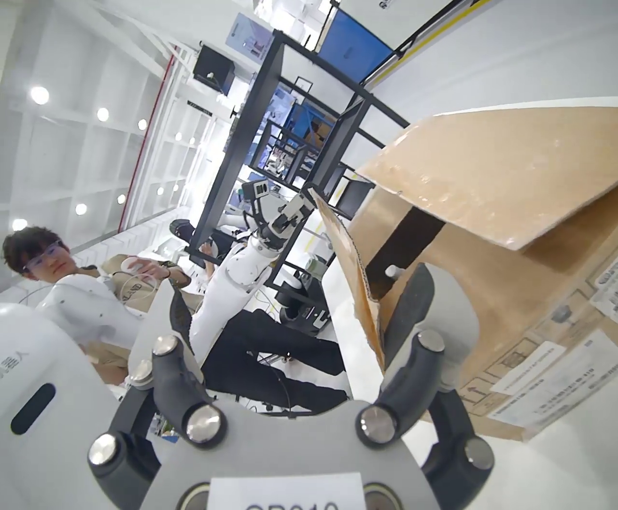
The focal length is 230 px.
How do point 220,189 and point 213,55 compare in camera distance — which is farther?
point 213,55

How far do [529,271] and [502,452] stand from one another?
0.735 feet

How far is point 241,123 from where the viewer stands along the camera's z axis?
0.775 meters

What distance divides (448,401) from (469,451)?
0.015m

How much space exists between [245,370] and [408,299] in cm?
98.0

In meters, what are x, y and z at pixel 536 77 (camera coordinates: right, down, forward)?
(1.149, -0.892, 1.044)

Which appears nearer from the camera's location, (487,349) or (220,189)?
(487,349)

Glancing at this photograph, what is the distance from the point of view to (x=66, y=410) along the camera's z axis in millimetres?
282

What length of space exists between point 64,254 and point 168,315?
123.2 centimetres

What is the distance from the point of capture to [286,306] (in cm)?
159.9

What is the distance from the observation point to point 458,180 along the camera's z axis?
17.9 centimetres

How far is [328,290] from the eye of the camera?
737 millimetres

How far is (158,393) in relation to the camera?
6.6cm

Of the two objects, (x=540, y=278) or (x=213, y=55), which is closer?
(x=540, y=278)

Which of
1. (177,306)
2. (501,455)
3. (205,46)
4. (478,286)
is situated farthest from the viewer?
(205,46)

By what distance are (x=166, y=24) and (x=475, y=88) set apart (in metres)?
4.347

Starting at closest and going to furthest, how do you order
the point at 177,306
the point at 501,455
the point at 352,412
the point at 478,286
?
the point at 352,412, the point at 177,306, the point at 478,286, the point at 501,455

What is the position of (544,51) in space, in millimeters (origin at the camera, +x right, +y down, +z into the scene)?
(1231, -1059, 1045)

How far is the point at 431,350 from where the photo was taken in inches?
2.76

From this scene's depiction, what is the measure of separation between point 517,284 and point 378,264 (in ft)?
0.562

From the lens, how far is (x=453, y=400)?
7.6 centimetres

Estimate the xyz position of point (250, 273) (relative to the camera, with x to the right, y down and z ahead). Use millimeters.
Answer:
(-138, 50, 564)

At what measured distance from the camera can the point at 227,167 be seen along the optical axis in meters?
0.832
